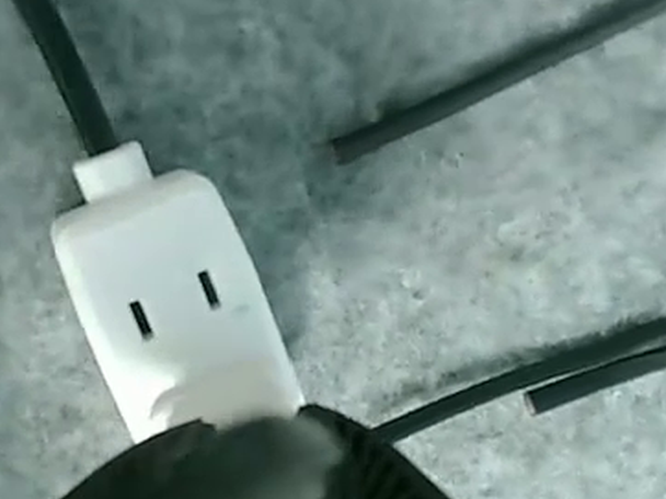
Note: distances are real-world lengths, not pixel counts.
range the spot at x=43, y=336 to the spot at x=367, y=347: 2 inches
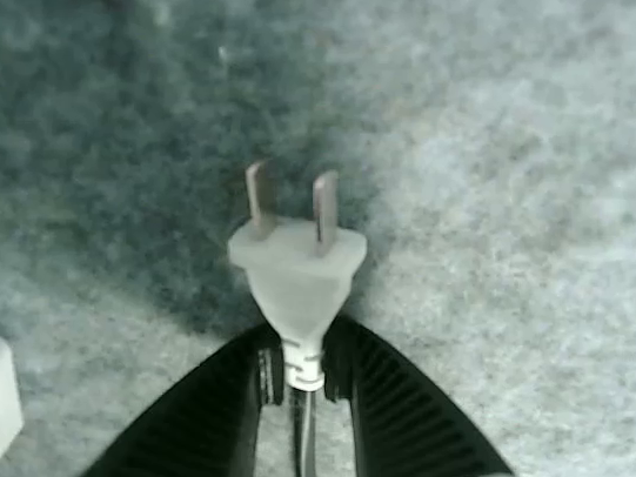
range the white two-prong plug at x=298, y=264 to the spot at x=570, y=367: 3 inches
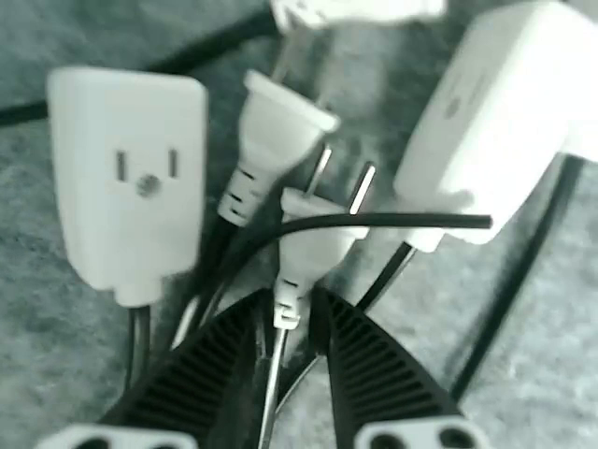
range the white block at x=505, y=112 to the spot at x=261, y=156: 2 inches
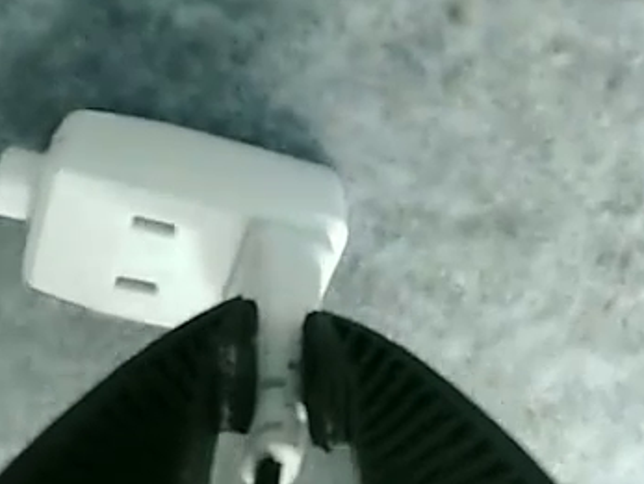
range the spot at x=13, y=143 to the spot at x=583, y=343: 4 inches
